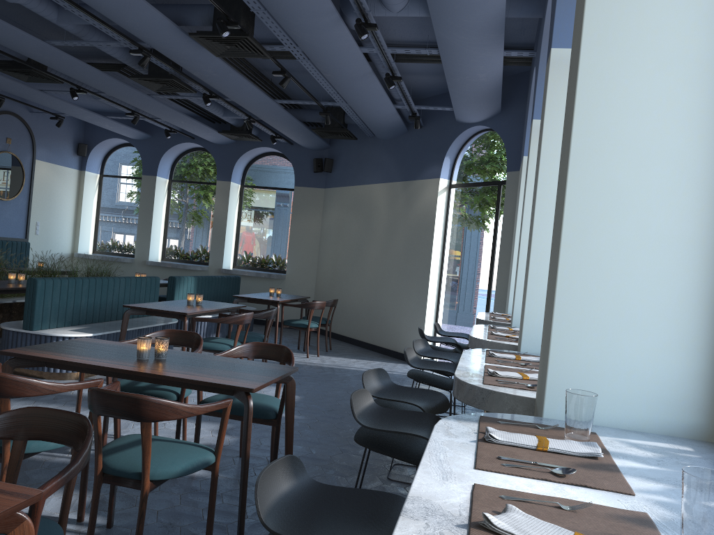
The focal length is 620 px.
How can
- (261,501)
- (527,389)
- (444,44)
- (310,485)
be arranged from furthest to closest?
1. (444,44)
2. (527,389)
3. (310,485)
4. (261,501)

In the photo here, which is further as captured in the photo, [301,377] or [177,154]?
[177,154]

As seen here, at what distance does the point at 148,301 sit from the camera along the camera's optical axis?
25.4 ft

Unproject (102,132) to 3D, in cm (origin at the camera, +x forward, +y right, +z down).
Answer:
(1255, -516, -274)

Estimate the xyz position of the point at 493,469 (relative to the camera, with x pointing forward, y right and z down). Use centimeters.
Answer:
(132, 29, 43)

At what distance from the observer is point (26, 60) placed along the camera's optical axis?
8168mm

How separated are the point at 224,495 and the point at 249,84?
5488 mm

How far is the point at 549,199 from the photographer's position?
3.39 meters

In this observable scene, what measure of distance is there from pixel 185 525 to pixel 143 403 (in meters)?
0.97

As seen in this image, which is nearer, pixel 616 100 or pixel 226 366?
pixel 616 100

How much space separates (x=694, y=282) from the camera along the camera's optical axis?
178 cm

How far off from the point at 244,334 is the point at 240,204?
20.0ft

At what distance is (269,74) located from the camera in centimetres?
874

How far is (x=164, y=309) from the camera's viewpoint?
5980 mm

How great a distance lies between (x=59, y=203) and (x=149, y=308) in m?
7.45

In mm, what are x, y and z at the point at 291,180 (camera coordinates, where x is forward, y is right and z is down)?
(12201, -1300, -1727)

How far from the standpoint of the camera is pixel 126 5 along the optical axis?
17.5 feet

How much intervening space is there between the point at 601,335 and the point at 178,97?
8176 mm

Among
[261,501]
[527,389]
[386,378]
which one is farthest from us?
[386,378]

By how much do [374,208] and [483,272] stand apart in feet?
8.44

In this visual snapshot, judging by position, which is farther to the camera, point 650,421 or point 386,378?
point 386,378

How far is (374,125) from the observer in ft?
29.6

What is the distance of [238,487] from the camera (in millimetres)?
3684
